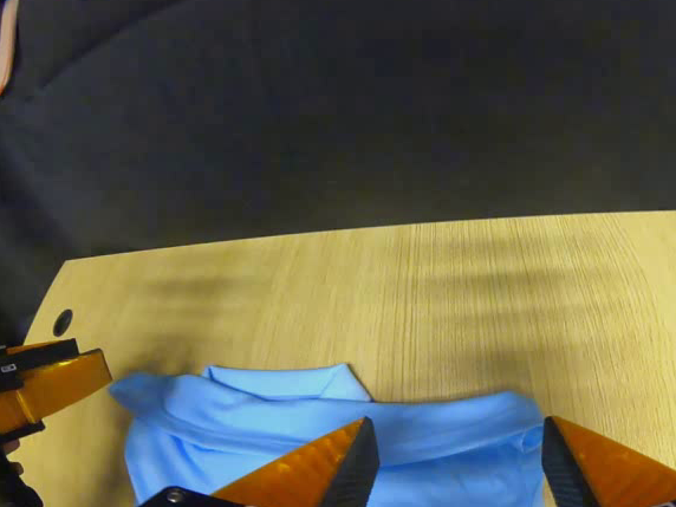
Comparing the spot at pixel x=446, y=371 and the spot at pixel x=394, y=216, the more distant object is the spot at pixel x=394, y=216.
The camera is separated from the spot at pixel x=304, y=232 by 38.7 cm.
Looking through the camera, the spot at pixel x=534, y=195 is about 27.3 cm away.
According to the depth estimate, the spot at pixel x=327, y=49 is 20.5 cm from the camera.
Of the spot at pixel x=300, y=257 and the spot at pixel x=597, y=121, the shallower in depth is the spot at pixel x=597, y=121.
